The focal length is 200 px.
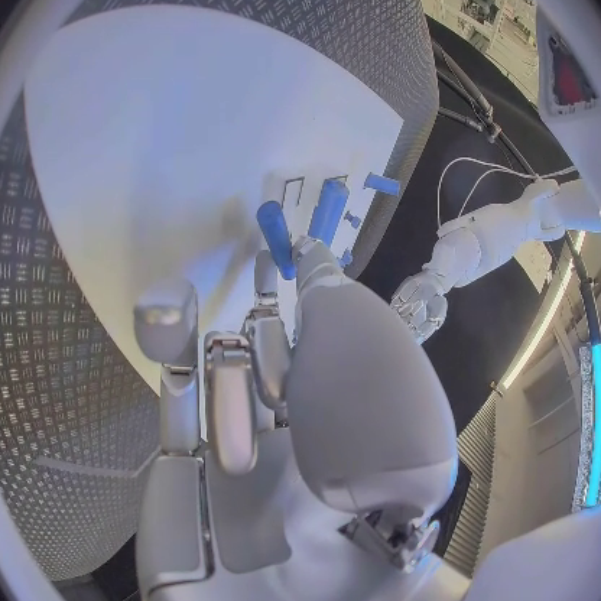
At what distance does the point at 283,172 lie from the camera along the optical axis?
4.68 inches

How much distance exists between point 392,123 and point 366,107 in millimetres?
104

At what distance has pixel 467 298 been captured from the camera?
0.793 metres

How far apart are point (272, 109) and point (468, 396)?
1383 mm

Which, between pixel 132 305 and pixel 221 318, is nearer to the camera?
pixel 132 305

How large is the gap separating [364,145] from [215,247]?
0.181m

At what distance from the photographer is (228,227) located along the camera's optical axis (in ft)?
0.355

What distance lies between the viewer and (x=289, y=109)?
93 millimetres

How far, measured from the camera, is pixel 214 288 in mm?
124

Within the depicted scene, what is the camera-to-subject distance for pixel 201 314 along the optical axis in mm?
125

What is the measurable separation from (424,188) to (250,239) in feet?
2.511

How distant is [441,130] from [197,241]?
83.2cm

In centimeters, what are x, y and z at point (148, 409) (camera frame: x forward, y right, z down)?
(12.5, -13.0, 7.2)

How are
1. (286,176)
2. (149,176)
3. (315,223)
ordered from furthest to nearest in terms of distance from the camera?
(315,223) > (286,176) > (149,176)

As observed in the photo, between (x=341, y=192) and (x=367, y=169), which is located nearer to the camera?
(x=341, y=192)

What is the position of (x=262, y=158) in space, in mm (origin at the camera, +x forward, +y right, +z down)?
(99, -22, -65)

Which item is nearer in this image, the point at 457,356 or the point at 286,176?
the point at 286,176

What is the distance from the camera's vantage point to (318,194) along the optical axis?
0.483 ft

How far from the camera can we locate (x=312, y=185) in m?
0.134

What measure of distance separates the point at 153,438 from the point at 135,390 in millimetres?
82

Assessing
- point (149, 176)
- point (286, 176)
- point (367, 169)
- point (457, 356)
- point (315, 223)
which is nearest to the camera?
point (149, 176)

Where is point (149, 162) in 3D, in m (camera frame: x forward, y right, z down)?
(0.055, -0.058, -0.043)

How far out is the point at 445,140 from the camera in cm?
50.3
